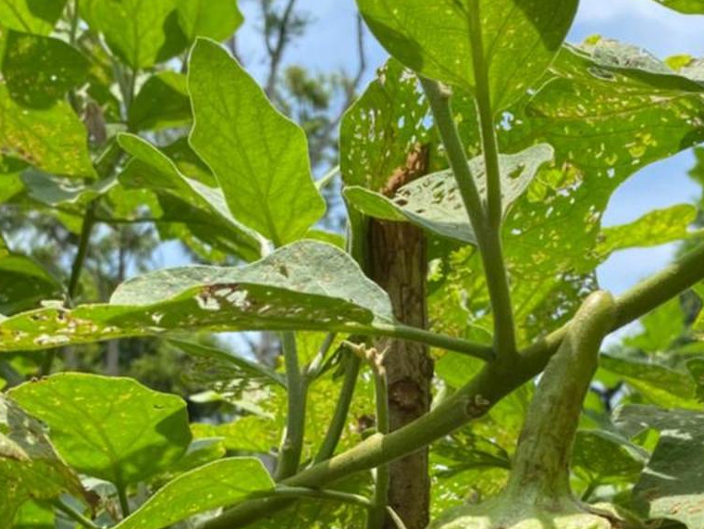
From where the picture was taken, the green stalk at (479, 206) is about 0.61 m away.
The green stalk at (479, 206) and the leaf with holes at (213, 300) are 0.08 m apart.
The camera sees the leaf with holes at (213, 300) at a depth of 0.60 m.
